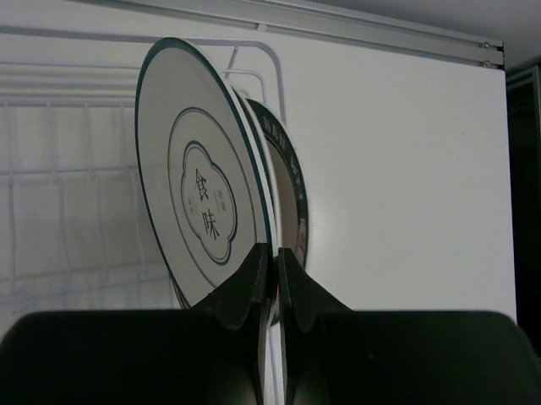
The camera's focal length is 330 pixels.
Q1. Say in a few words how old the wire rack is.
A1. Can't tell from the photo

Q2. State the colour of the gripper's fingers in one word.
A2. Black

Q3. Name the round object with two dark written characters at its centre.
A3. A plate

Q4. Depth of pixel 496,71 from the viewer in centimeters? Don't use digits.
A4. Fifty centimetres.

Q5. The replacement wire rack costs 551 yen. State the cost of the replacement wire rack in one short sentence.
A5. The replacement wire rack costs 551 yen.

